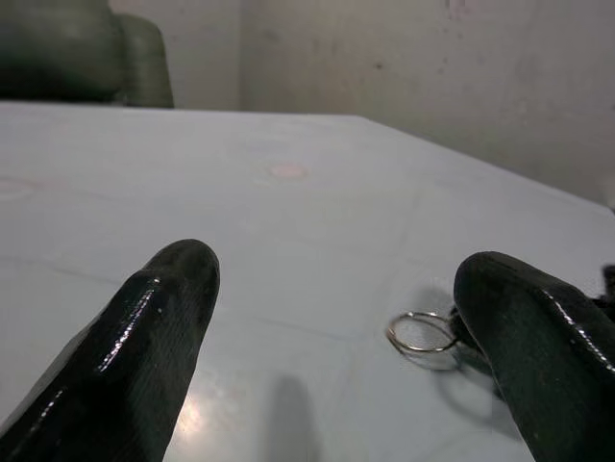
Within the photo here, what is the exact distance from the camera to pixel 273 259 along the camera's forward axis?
0.967 feet

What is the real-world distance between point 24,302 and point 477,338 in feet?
0.774

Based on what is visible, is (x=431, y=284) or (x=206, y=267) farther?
(x=431, y=284)

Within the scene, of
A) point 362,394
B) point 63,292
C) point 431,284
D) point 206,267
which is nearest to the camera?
point 206,267

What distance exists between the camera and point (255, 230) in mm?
334

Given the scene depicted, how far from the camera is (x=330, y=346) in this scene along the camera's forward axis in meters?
0.217

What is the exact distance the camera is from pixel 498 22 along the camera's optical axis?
812 millimetres

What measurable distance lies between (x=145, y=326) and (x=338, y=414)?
0.139 m

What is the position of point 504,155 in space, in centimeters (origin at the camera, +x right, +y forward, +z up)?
(41.0, 83.3, 15.9)

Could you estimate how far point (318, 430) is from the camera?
0.556 feet

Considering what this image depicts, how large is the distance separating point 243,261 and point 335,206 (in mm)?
149

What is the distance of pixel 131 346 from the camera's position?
6.1 cm

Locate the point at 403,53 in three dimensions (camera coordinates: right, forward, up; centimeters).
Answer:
(21.8, 94.0, 42.6)

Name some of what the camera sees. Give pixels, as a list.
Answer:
- key ring (422, 337)

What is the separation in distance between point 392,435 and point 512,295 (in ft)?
0.395

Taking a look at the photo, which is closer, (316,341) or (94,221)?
(316,341)

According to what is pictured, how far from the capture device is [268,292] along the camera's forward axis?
0.256m

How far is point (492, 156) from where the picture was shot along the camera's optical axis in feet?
2.764
